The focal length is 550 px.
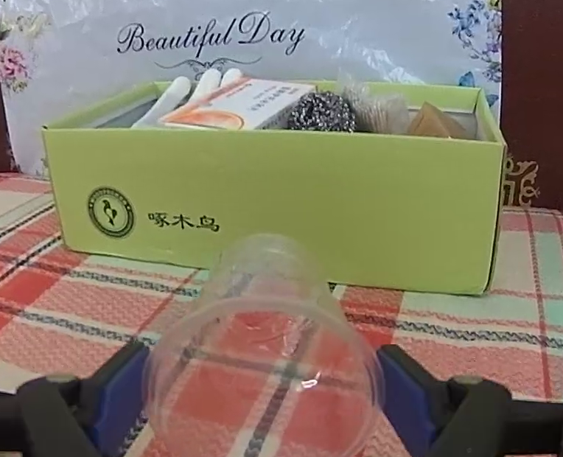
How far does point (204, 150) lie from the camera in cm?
29.8

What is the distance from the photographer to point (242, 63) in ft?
1.45

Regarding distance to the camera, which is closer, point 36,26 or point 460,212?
point 460,212

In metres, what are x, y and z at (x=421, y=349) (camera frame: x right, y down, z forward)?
(0.068, 0.059, 0.258)

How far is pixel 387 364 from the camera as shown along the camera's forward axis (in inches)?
4.77

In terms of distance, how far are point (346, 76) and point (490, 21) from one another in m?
0.12

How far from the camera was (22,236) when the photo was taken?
383 millimetres

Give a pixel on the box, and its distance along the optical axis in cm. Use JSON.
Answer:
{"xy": [281, 200], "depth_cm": 29.8}

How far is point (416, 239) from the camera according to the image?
286 mm

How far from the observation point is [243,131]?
0.939ft

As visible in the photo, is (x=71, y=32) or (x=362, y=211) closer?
(x=362, y=211)

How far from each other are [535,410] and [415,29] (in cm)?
36.2

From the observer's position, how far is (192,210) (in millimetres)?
318

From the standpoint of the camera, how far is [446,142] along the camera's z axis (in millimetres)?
260

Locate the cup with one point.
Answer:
(267, 355)

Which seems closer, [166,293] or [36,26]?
[166,293]

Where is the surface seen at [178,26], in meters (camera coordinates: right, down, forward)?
(-0.087, -0.173, 0.443)

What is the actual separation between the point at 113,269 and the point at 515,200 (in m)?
0.32

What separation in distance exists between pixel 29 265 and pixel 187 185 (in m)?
0.13
